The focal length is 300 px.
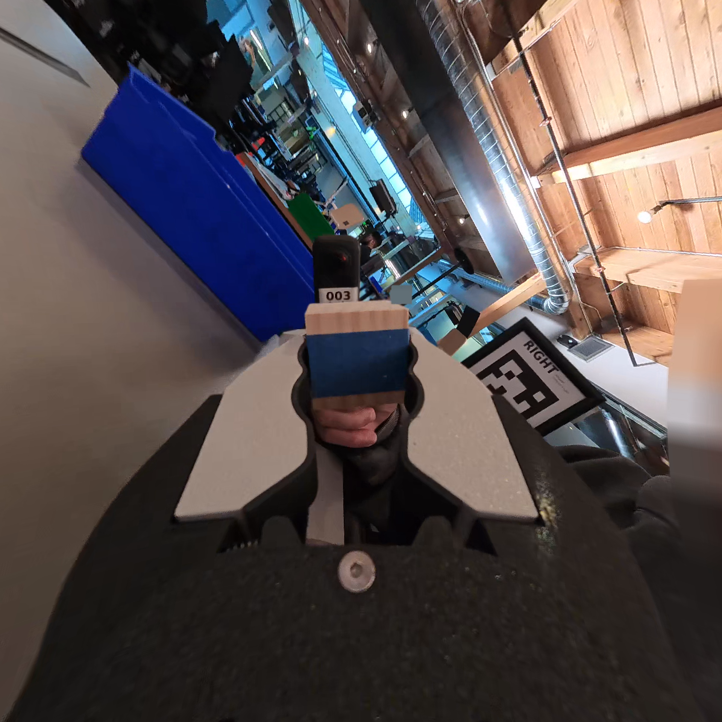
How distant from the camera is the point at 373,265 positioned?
12.359 feet

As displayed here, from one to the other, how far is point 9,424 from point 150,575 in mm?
152

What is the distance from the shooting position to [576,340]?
4.399 m

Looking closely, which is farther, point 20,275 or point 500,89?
point 500,89

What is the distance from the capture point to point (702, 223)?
2.662 meters

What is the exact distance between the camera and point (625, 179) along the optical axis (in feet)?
9.787

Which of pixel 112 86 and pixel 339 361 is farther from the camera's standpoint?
pixel 112 86

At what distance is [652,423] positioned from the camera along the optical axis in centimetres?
321.8

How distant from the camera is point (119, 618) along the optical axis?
0.155ft

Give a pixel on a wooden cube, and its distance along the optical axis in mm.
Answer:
(356, 361), 117 mm

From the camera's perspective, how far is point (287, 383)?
0.317 ft

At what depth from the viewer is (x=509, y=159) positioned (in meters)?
3.346

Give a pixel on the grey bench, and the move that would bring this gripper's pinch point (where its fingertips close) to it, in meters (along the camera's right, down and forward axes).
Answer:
(70,312), offset (-0.188, -0.022, 0.054)

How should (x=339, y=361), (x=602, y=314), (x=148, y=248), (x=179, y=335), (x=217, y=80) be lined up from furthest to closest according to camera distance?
(x=602, y=314)
(x=217, y=80)
(x=148, y=248)
(x=179, y=335)
(x=339, y=361)

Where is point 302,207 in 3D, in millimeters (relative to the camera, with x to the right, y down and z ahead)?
(-314, -823, 1627)

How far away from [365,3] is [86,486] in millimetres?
4884

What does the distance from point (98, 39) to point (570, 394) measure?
4.141m

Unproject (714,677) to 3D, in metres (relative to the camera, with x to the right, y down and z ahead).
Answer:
(0.269, 0.241, 0.230)

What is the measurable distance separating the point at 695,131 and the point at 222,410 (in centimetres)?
338.7
